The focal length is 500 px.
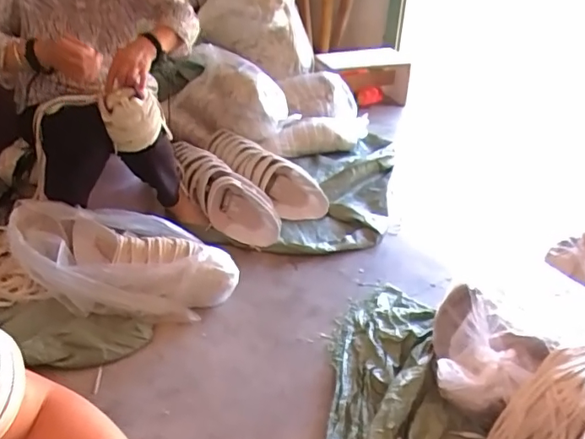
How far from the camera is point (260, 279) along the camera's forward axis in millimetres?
1289

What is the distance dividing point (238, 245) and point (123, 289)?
14.03 inches

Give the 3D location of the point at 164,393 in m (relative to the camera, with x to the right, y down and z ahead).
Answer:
(-0.257, 0.349, 1.002)

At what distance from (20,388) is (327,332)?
86.9 cm

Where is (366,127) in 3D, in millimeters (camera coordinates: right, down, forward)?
(276, -340, 1860)

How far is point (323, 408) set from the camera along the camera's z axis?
38.90 inches

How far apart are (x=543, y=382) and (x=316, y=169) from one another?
0.939 metres

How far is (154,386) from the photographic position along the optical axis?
3.317 feet

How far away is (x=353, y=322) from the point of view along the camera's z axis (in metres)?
1.161

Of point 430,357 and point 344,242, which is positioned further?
point 344,242

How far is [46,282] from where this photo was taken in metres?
1.078

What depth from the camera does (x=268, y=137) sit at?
5.181ft

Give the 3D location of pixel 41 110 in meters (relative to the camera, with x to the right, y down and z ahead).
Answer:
(-0.565, -0.246, 1.127)

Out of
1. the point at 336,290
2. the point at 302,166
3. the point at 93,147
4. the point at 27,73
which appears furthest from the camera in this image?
the point at 302,166

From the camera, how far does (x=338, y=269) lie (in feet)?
4.360

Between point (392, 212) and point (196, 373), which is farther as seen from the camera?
point (392, 212)

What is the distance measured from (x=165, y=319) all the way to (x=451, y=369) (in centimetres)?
62.0

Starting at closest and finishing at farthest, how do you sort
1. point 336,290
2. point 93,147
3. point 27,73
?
point 27,73 → point 93,147 → point 336,290

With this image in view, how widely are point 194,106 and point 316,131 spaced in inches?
16.30

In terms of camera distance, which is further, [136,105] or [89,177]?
[89,177]

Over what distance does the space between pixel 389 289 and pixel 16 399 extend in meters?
1.020

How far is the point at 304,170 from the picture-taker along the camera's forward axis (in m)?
1.515

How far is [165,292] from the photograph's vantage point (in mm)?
1111
